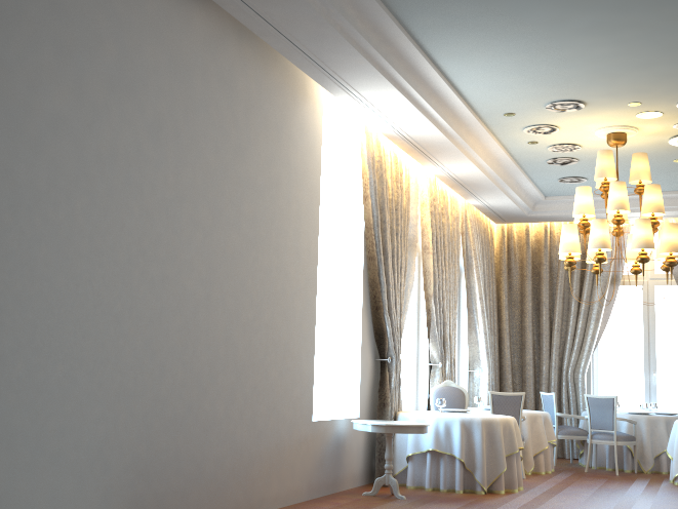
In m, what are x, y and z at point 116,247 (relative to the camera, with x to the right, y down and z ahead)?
(-1.51, -0.04, 6.09)

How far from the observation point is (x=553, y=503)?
31.9ft

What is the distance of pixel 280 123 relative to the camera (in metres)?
8.60

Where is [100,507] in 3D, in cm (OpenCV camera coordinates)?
(-156, 165, 588)

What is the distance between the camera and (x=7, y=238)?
510cm

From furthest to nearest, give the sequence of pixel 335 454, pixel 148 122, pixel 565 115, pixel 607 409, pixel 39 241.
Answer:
1. pixel 607 409
2. pixel 565 115
3. pixel 335 454
4. pixel 148 122
5. pixel 39 241

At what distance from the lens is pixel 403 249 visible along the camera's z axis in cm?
1154

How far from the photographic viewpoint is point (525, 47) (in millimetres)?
8569

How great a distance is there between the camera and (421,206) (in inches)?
506

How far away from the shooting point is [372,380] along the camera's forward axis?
10.9 metres

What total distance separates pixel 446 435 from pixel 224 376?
3742mm

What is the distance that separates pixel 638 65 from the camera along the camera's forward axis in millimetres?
8984

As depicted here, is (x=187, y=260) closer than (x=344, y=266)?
Yes

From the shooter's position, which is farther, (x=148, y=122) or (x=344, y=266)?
(x=344, y=266)

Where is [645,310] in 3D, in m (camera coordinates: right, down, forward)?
(5.24, 0.95, 15.98)

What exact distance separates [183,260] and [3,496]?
2.38 meters

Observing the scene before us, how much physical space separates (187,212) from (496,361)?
10161mm

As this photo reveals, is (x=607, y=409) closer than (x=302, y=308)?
No

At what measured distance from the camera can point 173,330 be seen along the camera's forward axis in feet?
22.2

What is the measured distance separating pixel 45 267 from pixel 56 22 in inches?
60.2

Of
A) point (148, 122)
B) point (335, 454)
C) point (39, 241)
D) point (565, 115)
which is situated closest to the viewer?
point (39, 241)

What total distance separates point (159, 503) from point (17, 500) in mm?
1540

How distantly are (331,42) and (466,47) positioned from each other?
1.49 m
